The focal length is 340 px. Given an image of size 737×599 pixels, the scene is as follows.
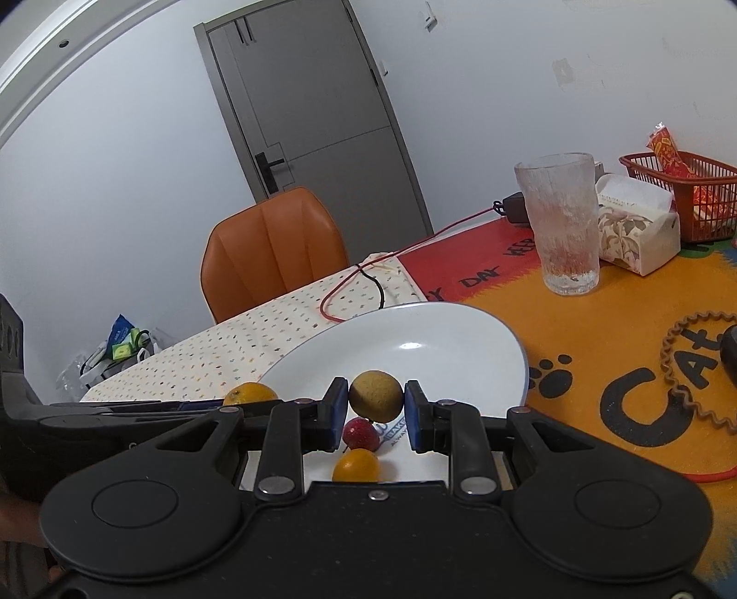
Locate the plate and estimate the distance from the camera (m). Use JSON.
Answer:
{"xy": [438, 341], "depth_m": 0.274}

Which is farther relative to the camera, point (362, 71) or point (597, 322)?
point (362, 71)

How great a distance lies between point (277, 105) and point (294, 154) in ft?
1.002

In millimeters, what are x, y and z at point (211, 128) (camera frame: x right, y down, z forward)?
(-934, -981, 1573)

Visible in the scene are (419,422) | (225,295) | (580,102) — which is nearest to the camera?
(419,422)

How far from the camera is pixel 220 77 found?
146.0 centimetres

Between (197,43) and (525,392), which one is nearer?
(525,392)

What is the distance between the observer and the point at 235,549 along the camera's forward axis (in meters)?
0.039

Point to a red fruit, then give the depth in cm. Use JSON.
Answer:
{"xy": [360, 433], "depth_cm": 20.5}

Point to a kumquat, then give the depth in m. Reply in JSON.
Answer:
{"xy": [357, 466], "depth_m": 0.179}

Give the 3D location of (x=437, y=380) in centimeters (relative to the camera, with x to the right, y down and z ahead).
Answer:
(4.4, 5.7, 24.9)

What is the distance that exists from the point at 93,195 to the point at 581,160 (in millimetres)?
2375

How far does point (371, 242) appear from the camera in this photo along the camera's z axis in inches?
78.80

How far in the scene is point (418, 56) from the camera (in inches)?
44.30

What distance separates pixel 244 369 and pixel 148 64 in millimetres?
2123

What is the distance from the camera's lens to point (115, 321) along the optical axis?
70.49 inches

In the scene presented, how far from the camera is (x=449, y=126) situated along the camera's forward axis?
1208 millimetres

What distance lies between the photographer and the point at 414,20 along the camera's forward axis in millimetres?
969

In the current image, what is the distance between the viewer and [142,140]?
4.856 ft

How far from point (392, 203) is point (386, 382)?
1.911 metres

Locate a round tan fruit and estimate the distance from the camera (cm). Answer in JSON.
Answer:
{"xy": [376, 396], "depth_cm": 12.9}
